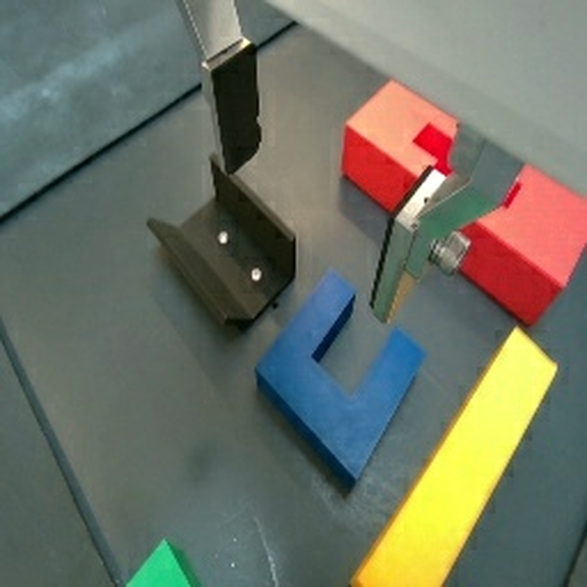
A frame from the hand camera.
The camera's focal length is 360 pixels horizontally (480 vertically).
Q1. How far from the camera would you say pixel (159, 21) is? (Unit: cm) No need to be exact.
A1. 46 cm

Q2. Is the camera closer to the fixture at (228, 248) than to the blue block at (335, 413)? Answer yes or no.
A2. No

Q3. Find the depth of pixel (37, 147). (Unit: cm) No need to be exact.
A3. 40 cm

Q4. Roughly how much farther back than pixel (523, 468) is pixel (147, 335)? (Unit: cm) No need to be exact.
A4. 5 cm

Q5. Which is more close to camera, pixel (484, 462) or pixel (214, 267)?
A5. Pixel (484, 462)

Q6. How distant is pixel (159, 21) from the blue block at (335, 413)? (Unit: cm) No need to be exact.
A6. 44 cm

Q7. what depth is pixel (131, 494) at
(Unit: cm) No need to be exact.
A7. 27 cm

